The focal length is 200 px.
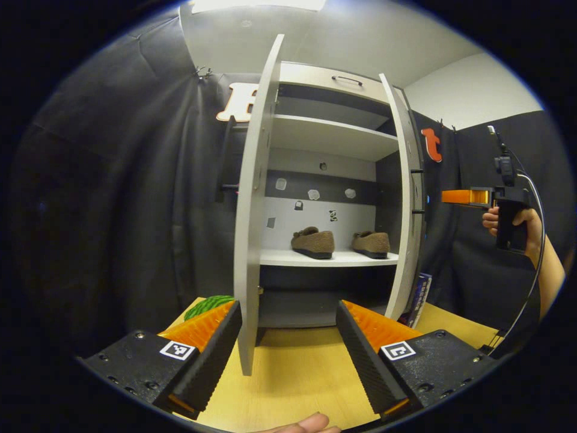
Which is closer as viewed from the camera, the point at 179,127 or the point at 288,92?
the point at 288,92

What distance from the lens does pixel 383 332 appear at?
84 millimetres

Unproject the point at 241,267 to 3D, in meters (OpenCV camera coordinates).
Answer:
(-0.052, 0.064, 0.202)

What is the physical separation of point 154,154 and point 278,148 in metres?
0.491

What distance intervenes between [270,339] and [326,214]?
1.776 ft

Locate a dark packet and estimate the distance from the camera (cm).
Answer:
[417, 298], 43.4 cm

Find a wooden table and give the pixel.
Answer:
[303, 373]

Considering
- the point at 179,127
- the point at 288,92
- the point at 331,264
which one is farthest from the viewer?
the point at 179,127

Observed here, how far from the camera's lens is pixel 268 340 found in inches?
17.45

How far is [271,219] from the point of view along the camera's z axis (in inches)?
28.44

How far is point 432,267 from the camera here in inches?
25.03

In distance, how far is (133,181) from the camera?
46.6cm

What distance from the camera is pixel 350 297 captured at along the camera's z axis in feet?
2.106

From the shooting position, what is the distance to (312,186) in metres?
0.734

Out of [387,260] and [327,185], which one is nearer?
[387,260]

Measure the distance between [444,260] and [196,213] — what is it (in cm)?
110.8

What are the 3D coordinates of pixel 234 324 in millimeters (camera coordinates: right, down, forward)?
(-41, 92, 120)

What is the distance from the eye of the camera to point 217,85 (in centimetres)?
73.5

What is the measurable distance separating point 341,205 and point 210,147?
632 millimetres
